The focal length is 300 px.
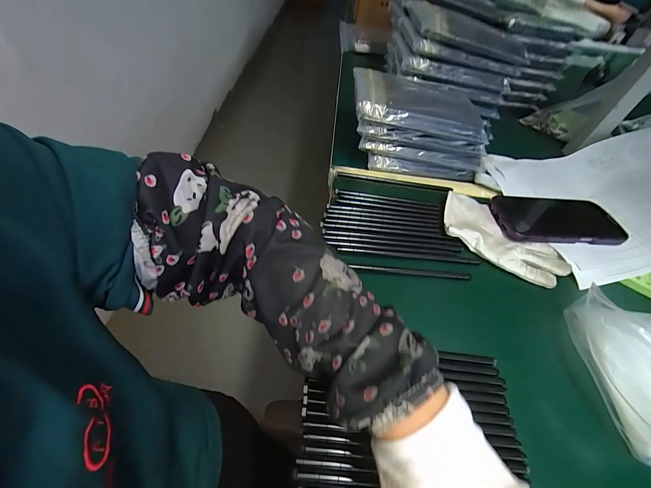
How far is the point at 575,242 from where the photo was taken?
0.39 meters

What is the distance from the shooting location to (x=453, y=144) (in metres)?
0.43

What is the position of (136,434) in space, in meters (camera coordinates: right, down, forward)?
(-0.137, 0.138, 0.216)

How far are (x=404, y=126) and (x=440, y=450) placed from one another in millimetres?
378

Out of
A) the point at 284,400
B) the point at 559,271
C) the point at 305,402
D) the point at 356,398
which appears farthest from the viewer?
the point at 284,400

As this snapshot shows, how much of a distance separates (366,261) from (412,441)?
19.8 cm

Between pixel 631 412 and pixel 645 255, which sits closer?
pixel 631 412

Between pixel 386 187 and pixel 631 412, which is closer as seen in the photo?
pixel 631 412

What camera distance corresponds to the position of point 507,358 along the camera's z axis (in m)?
0.34

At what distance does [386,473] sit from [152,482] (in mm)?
203

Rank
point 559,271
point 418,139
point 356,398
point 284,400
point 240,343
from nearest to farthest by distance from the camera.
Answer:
point 356,398 → point 559,271 → point 418,139 → point 240,343 → point 284,400

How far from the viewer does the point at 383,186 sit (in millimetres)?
436

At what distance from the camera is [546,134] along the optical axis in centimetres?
63.3

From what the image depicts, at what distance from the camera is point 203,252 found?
0.18 metres

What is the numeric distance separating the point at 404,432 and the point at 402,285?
18.5cm

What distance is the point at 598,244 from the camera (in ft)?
1.28

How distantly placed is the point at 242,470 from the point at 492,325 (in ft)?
1.15

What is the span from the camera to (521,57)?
49.5 centimetres

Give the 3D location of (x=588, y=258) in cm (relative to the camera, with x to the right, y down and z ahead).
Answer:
(33.3, 1.9, 37.6)

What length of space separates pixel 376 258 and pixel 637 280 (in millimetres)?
327

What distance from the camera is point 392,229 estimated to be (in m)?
0.38

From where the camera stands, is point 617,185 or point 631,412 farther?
point 617,185

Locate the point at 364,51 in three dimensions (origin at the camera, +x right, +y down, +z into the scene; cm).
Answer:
(11.0, -53.9, 83.2)
